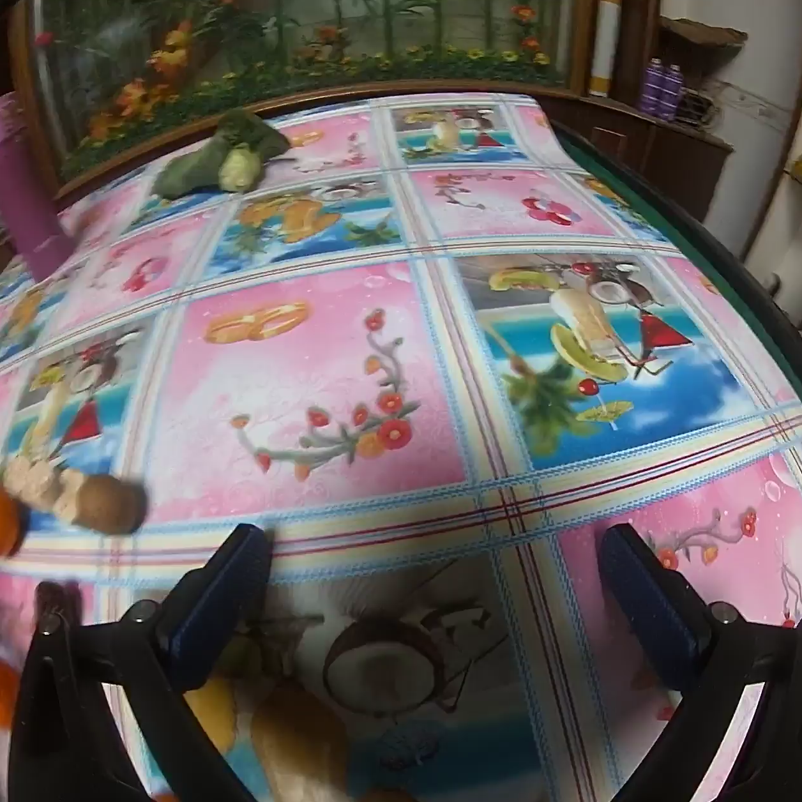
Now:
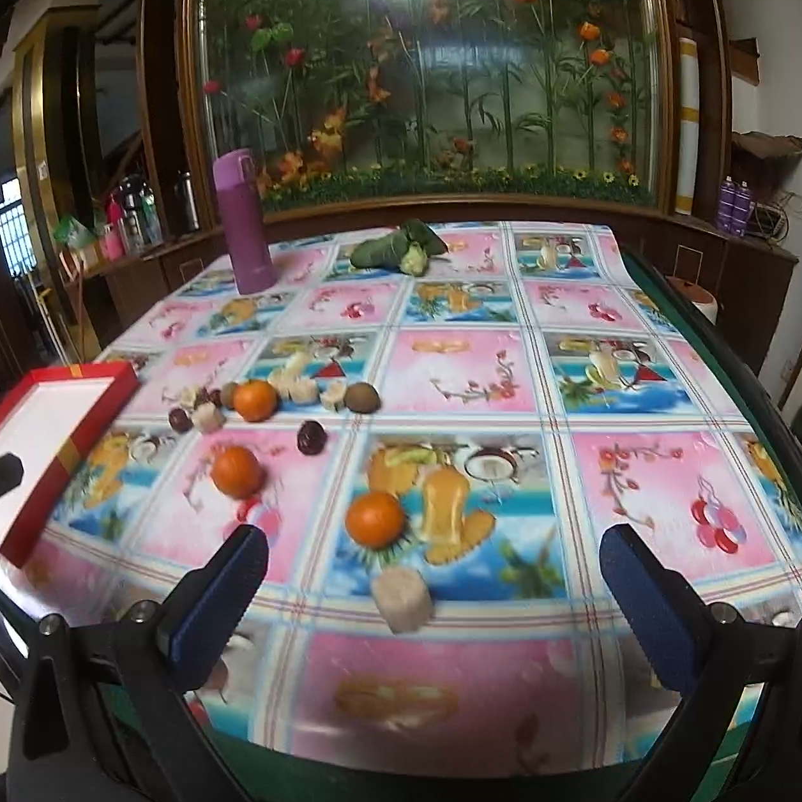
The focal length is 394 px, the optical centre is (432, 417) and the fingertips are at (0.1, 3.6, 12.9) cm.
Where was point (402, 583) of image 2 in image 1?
out of view
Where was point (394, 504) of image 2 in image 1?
out of view
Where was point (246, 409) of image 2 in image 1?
out of view
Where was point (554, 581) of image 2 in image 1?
out of view
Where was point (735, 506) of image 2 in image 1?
out of view
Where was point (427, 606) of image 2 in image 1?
out of view
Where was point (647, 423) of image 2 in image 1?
[692, 460]
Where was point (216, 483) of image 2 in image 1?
out of view
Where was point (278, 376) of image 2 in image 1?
[22, 454]
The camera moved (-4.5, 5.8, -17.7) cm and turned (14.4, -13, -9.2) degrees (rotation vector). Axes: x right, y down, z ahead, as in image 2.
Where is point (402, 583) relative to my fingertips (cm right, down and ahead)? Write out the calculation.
Same point in image 1: out of view, so can't triangulate
Depth ≈ 16.3 cm
Right of the camera ≈ -1.3 cm
Down from the camera ≈ 7.4 cm
Offset = (right, down, depth) − fingertips = (-1.3, 7.4, 16.3) − (0.1, 3.6, 12.9) = (-1.4, 3.8, 3.4) cm
Between the fingers? no
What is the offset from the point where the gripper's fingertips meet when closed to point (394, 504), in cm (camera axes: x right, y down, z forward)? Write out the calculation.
Same point in image 1: out of view, so can't triangulate
Depth ≈ 20.2 cm
Right of the camera = (x − centre x) × depth ÷ focal length = (394 − 432) × 20.2 ÷ 394 = -1.9 cm
Down from the camera = (y − centre y) × depth ÷ focal length = (504 − 417) × 20.2 ÷ 394 = 4.5 cm
Offset = (right, down, depth) − fingertips = (-1.9, 4.5, 20.2) − (0.1, 3.6, 12.9) = (-2.0, 0.9, 7.3) cm
Between the fingers? no
